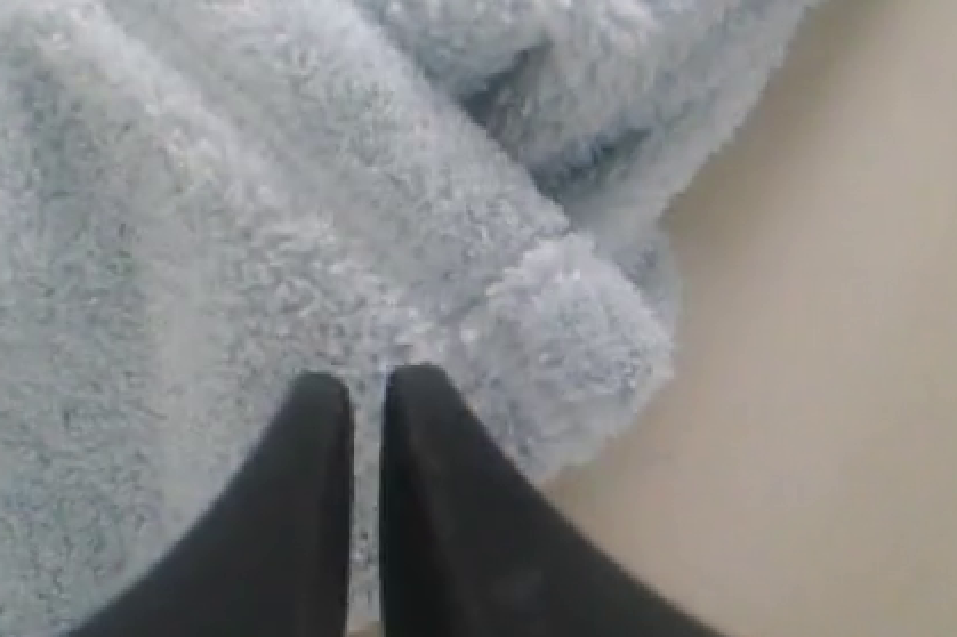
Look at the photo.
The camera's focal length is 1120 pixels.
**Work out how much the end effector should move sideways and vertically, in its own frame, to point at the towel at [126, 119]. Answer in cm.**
3.4 left and 2.9 up

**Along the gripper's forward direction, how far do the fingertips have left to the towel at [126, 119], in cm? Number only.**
4.5

